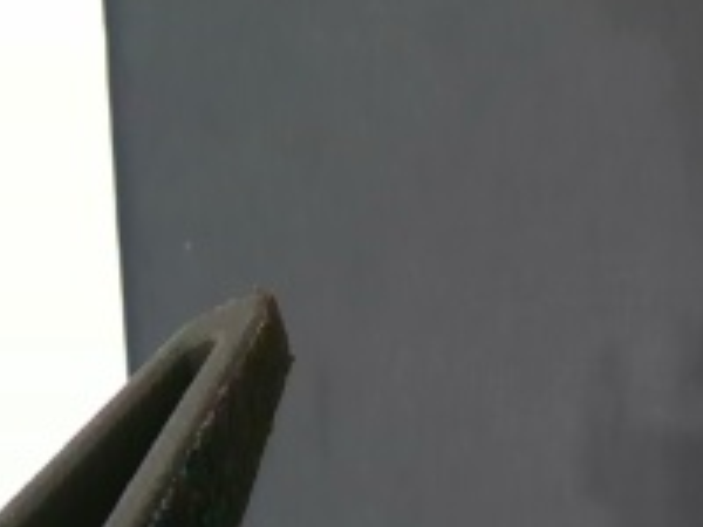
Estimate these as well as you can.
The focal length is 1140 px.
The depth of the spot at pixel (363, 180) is 46.5 centimetres.
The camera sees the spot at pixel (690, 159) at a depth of 41.8 centimetres.
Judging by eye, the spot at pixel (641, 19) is 42.5 centimetres from the camera.
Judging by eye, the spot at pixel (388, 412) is 46.0 centimetres from the camera.
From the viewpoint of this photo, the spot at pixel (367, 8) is 46.5 centimetres away.
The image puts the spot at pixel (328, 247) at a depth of 47.0 centimetres.
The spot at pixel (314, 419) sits 47.1 centimetres from the camera.
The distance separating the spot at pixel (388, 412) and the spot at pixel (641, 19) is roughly 18.1 centimetres.
